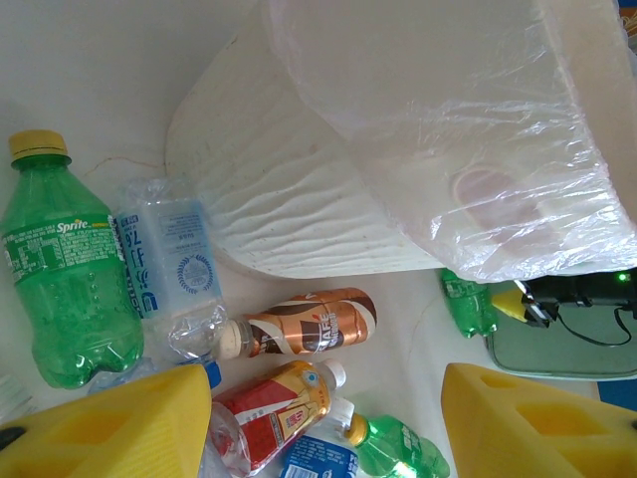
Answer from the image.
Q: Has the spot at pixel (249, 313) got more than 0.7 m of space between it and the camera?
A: no
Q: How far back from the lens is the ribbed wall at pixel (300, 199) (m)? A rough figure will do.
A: 0.23 m
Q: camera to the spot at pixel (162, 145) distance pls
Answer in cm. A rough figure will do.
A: 34 cm
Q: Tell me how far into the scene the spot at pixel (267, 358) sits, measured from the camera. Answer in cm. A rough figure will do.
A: 37 cm
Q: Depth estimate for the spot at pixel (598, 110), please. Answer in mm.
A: 299 mm
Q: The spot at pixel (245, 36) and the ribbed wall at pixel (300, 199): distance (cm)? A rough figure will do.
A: 10 cm
